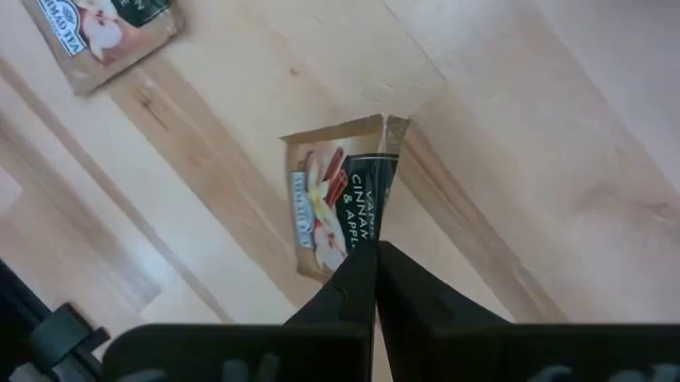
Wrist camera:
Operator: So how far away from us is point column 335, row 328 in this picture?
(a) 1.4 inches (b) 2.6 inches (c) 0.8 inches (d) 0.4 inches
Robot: (a)
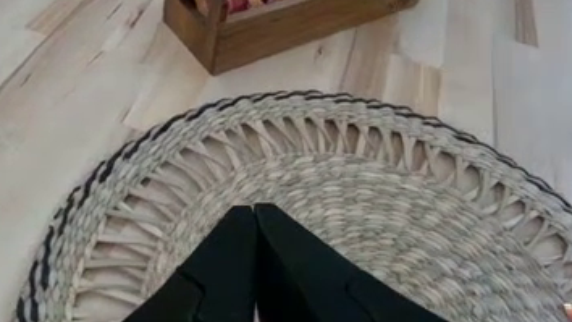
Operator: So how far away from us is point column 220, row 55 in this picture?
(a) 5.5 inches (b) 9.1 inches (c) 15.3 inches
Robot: (c)
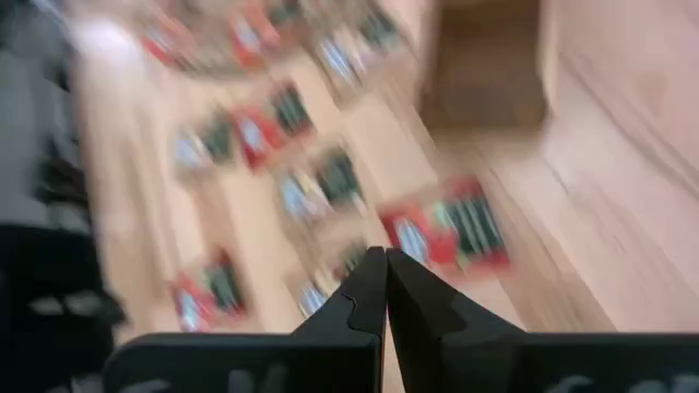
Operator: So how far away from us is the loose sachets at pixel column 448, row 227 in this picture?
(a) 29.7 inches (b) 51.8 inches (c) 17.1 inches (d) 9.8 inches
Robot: (d)
